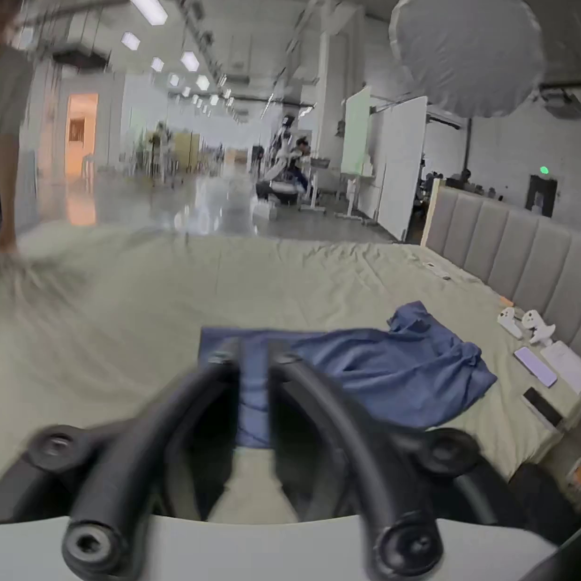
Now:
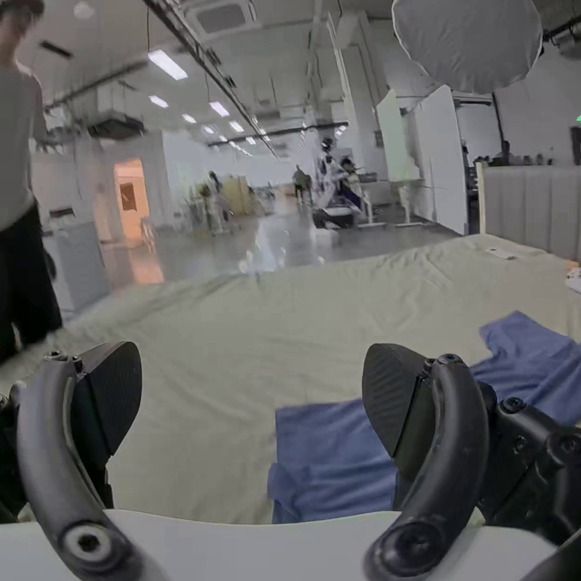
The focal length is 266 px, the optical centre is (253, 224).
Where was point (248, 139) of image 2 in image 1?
[211, 97]
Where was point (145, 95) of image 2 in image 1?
[118, 33]
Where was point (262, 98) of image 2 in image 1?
[235, 61]
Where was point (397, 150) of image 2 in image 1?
[356, 145]
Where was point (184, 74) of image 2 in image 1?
[163, 21]
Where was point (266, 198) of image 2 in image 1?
[215, 159]
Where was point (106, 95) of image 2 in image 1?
[78, 25]
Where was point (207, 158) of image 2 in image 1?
[165, 108]
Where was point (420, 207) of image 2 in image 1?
[364, 204]
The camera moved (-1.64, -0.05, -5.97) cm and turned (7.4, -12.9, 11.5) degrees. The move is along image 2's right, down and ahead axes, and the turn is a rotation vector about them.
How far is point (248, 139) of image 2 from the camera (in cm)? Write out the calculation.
In image 1: (211, 97)
Lens distortion: too large to triangulate
Estimated depth ~ 774.1 cm
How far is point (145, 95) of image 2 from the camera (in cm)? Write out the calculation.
In image 1: (118, 33)
Lens distortion: too large to triangulate
Estimated depth ~ 721.4 cm
